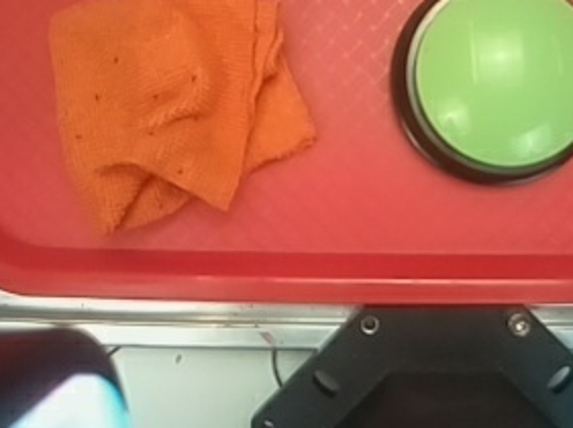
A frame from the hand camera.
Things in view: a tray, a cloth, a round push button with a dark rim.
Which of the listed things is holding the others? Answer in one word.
Tray

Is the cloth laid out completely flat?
No, it is folded and crumpled.

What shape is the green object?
Round, with a domed top

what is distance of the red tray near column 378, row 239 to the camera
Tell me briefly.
Estimated at 28.1 cm.

